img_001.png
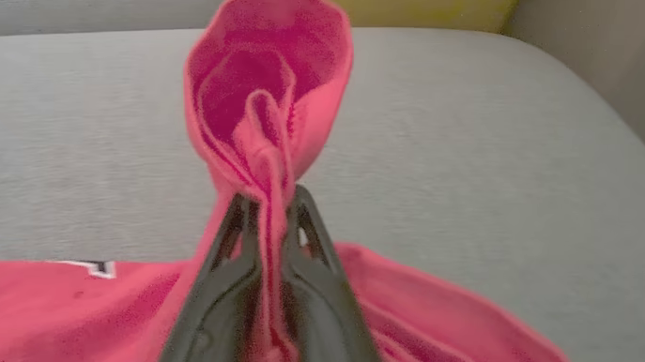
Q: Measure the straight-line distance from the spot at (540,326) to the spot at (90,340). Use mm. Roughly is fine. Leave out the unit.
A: 239
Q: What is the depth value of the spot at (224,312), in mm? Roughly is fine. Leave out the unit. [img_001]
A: 70
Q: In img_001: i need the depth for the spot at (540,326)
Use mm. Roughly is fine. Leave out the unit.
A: 277
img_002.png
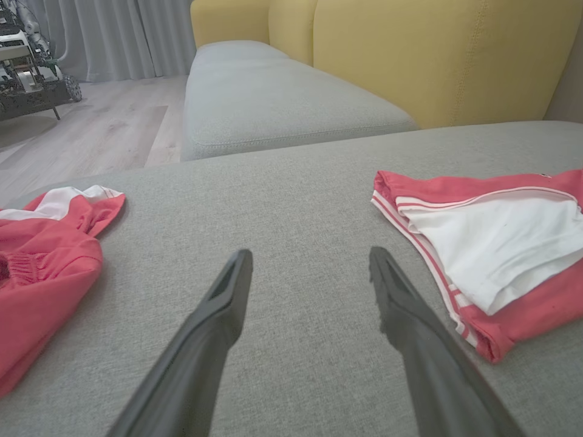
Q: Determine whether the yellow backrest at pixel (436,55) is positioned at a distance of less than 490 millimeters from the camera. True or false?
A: False
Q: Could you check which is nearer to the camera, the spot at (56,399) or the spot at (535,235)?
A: spot at (56,399)
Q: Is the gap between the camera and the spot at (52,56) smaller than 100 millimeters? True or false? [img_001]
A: False
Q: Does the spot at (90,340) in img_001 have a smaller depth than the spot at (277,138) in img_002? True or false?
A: True
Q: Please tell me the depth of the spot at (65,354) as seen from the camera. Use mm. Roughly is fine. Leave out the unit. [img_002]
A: 186
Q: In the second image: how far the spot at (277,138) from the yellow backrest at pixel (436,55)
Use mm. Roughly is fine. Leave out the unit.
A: 416
